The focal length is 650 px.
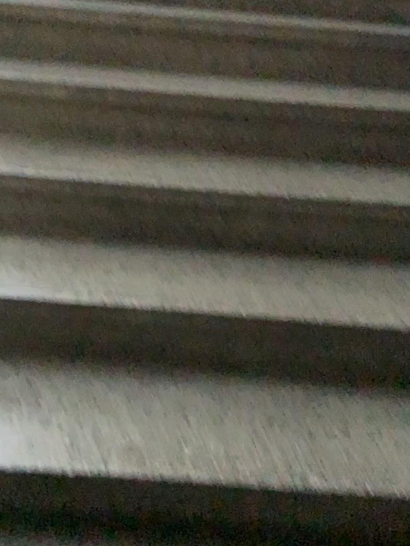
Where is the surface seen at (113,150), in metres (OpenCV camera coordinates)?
(-0.24, -0.32, 1.70)

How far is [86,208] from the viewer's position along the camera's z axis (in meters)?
1.57

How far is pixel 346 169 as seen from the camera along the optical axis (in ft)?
5.86

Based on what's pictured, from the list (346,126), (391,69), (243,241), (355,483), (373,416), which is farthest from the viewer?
(391,69)

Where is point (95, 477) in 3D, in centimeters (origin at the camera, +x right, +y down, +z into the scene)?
(-19, 36, 113)

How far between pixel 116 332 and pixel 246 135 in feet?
2.36

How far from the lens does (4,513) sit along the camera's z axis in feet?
3.76

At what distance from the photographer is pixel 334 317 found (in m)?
1.34

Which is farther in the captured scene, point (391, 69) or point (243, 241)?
point (391, 69)

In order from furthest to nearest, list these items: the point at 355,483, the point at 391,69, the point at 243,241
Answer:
the point at 391,69 → the point at 243,241 → the point at 355,483

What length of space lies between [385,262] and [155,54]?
0.94 m

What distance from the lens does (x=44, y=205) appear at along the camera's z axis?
1.57 metres

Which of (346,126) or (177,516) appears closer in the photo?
(177,516)

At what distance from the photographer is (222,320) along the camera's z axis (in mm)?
1338

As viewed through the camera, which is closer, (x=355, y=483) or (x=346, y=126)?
(x=355, y=483)

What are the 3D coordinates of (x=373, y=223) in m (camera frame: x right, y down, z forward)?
(0.41, -0.12, 1.58)

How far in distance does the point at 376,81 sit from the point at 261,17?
1.31 feet

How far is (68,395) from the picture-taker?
4.11 feet

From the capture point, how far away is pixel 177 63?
1.95 meters

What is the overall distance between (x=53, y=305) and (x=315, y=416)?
577mm

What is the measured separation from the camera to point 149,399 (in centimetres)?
128

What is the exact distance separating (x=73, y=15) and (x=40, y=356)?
1.14m

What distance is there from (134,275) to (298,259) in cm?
41
